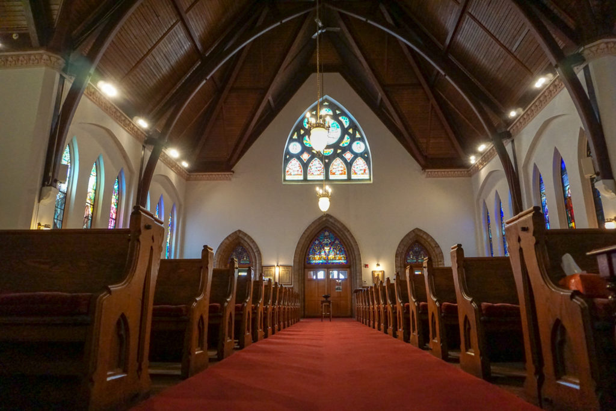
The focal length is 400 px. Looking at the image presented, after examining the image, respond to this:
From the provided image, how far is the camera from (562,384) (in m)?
2.06

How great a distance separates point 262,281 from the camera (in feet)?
19.1

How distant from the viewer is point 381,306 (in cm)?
721

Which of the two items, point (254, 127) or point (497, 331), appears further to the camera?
point (254, 127)

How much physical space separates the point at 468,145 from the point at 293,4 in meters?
6.97

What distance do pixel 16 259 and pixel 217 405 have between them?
5.40 feet

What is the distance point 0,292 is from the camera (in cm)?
227

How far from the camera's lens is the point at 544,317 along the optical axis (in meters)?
2.26

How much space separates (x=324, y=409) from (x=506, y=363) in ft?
7.76

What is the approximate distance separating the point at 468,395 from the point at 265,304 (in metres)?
4.62

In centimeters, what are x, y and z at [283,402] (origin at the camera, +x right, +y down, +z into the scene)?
(-13, 108, 216)

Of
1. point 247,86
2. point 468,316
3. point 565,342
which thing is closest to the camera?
point 565,342

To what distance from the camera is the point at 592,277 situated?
2.12 m

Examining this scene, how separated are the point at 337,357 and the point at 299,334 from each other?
2.85 metres

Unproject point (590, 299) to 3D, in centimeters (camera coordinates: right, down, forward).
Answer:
(138, 46, 193)

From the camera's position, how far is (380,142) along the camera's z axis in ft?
45.6

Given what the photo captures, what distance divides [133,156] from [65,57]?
335 cm

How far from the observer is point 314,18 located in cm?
1196

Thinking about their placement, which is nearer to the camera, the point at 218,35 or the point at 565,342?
the point at 565,342

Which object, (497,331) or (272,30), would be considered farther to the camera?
(272,30)

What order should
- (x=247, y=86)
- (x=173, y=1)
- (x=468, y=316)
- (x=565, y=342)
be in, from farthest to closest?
1. (x=247, y=86)
2. (x=173, y=1)
3. (x=468, y=316)
4. (x=565, y=342)

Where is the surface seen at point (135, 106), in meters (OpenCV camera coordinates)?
(-4.20, -2.42, 9.65)

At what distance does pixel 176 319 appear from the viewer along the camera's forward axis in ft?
10.7
